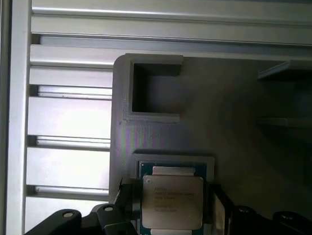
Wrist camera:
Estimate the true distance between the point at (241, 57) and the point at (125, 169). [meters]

0.121 m.

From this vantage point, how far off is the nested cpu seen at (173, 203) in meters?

0.153 m.

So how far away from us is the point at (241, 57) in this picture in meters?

0.172 m.

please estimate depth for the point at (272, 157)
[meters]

0.166 m.

